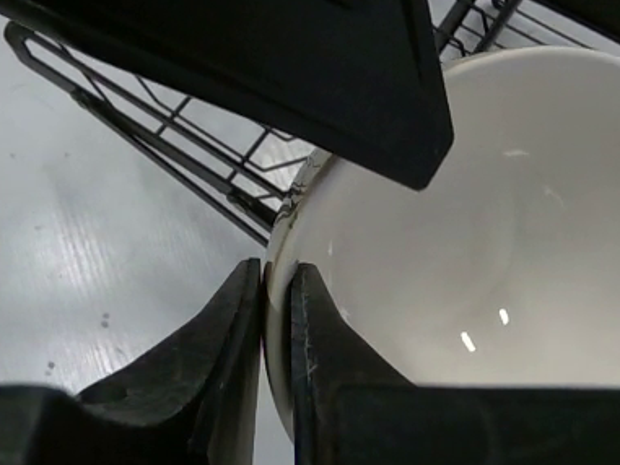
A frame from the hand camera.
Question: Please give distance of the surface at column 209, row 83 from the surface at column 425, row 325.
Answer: 10.7 centimetres

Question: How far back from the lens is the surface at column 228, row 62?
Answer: 9.4 centimetres

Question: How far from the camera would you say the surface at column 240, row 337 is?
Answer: 9.8 centimetres

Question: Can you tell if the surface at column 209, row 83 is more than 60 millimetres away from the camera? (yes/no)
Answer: yes

